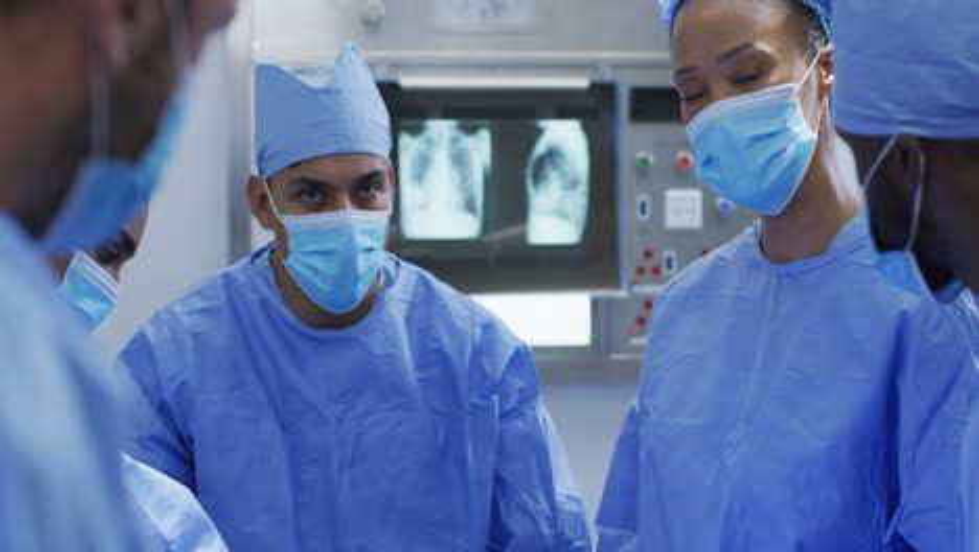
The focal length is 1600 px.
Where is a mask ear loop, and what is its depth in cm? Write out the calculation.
Position in the image: (917, 201)
Endpoints: (908, 249), (923, 153)
Span in pixels = sqrt((923 - 908)^2 + (249 - 153)^2) = 97 px
Real span ≈ 9.9 cm
Depth = focal length * real span / span in pixels = 1600 * 9.9 / 97 = 163.3 cm
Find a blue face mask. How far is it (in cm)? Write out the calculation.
Position in the image: (114, 189)
Endpoints: (53, 254), (185, 86)
Span in pixels = sqrt((185 - 53)^2 + (254 - 86)^2) = 214 px
Real span ≈ 17.8 cm
Depth = focal length * real span / span in pixels = 1600 * 17.8 / 214 = 133.1 cm
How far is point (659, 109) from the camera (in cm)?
313.8
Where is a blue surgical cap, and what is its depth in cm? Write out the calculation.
Position in the image: (319, 116)
Endpoints: (256, 126), (383, 101)
Span in pixels = sqrt((383 - 256)^2 + (126 - 101)^2) = 129 px
Real span ≈ 19.1 cm
Depth = focal length * real span / span in pixels = 1600 * 19.1 / 129 = 236.9 cm
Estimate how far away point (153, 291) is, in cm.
304.6
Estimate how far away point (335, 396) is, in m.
2.31
